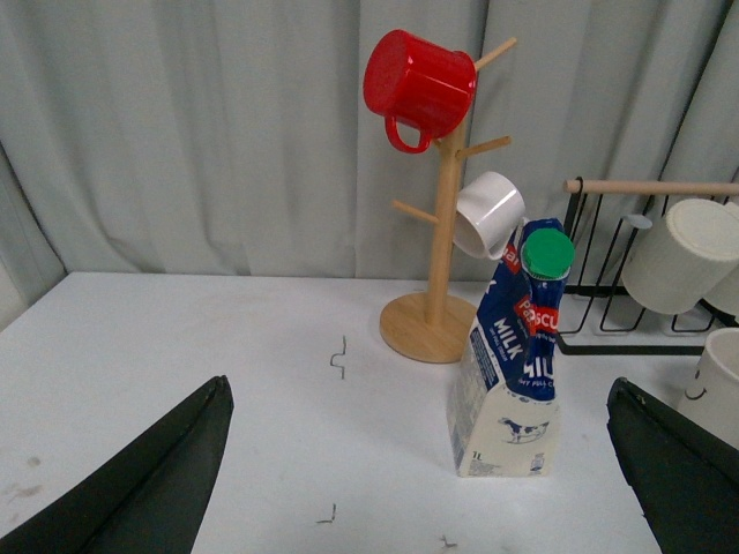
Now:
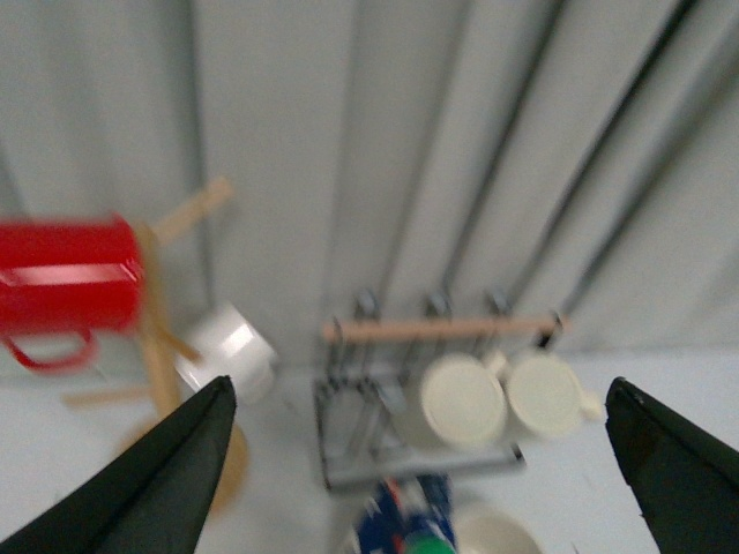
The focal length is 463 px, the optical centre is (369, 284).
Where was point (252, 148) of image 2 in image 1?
[526, 23]
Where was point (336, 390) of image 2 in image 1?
hidden
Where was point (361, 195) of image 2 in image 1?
[596, 74]
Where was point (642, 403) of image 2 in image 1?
on the gripper
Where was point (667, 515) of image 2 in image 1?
on the gripper
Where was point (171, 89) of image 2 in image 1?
out of view
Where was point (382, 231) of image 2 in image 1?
[609, 112]
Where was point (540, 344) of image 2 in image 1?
out of view
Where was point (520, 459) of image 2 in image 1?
out of view
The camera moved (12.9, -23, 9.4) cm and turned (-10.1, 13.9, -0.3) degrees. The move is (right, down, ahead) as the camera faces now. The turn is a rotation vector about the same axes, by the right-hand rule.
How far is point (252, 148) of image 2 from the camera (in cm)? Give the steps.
In image 1: (526, 23)
Lens distortion: small
Corrected for the turn = (526, 23) rotated by (10.1, -13.9, 0.3) degrees = (421, -78)
Shift in y = -78 - 148 = -226 px
Pixels from centre = -78 - 284 = -362 px
Depth = (focal length × move down - pixels from centre × move ahead) / shift = (463 × (-23) - (-362) × 9.4) / (-226) = (-10649 - (-3402.8)) / (-226) = -7246.2 / (-226) = 32.1 cm
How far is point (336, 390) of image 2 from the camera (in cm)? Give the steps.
In image 1: hidden, so can't triangulate
Depth by eye ≈ 54.3 cm
